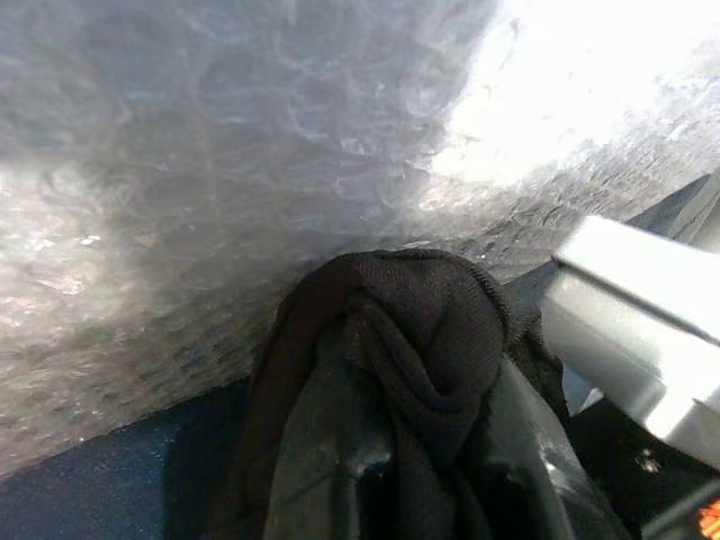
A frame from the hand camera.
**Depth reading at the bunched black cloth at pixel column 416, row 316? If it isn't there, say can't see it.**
6.8 cm

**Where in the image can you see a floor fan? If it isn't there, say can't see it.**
can't see it

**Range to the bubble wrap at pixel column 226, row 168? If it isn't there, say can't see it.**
6.4 cm

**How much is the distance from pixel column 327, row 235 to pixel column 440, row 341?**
2.9 cm

